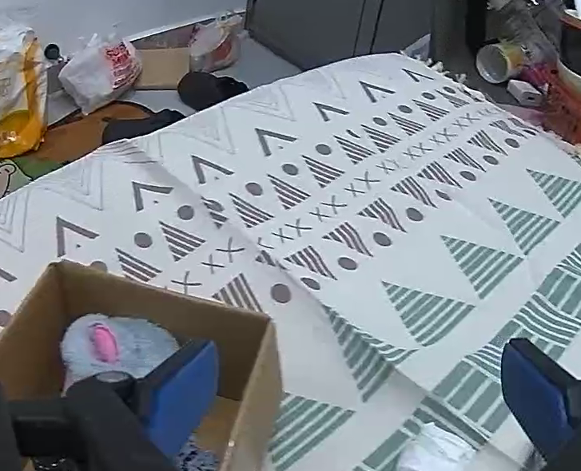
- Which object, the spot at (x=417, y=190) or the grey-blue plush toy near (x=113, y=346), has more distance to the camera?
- The spot at (x=417, y=190).
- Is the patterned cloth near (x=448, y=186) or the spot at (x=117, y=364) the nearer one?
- The spot at (x=117, y=364).
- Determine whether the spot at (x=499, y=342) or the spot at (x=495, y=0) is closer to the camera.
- The spot at (x=499, y=342).
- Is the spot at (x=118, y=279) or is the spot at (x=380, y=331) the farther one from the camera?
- The spot at (x=380, y=331).
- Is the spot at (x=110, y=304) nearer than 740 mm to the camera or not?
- Yes.
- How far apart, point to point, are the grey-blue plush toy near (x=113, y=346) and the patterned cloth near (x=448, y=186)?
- About 383 mm.
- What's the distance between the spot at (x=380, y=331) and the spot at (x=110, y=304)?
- About 207 mm.
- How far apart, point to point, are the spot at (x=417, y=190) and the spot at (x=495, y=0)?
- About 413 mm.
